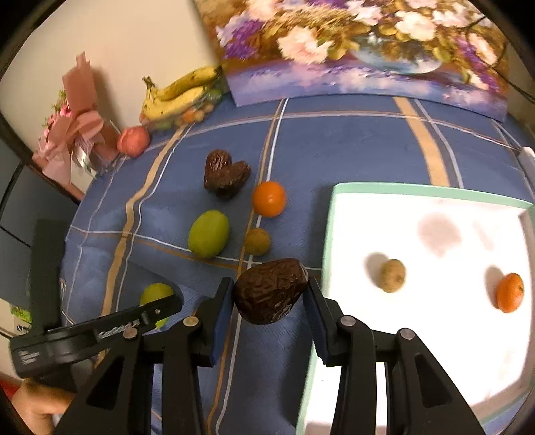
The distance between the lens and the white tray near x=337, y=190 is 0.173 m.
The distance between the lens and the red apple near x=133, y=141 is 0.365 m.
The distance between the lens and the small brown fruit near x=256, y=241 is 0.184 m.
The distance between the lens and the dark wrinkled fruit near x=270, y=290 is 0.104 m.
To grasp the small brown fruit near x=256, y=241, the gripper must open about 0.025 m.
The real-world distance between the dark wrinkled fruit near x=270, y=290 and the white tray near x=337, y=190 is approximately 0.113 m.
